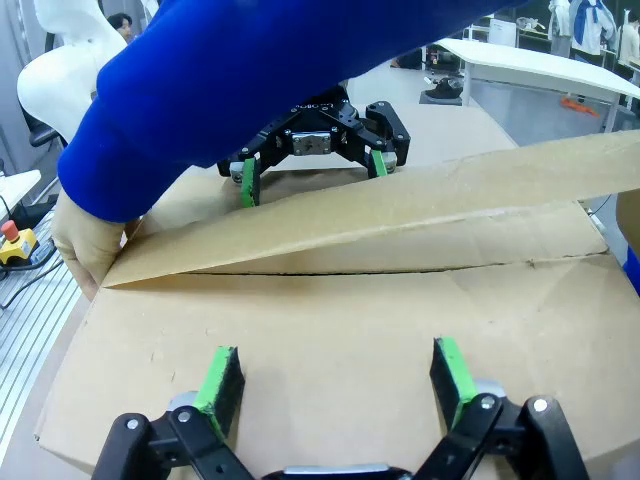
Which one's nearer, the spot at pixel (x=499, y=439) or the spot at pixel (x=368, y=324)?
Of the spot at pixel (x=499, y=439) and the spot at pixel (x=368, y=324), the one in front from the camera's view is the spot at pixel (x=499, y=439).
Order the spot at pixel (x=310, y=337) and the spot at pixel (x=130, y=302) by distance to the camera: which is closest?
Comparing the spot at pixel (x=310, y=337) and the spot at pixel (x=130, y=302), the smaller distance from the camera belongs to the spot at pixel (x=310, y=337).
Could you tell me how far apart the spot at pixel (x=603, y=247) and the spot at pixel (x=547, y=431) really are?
The vector from the spot at pixel (x=603, y=247) to the spot at pixel (x=547, y=431) has a length of 20.1 centimeters.
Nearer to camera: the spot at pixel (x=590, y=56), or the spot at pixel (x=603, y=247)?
Out of the spot at pixel (x=590, y=56) and the spot at pixel (x=603, y=247), closest to the camera is the spot at pixel (x=603, y=247).
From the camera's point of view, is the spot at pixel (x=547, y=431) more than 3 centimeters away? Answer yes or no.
yes
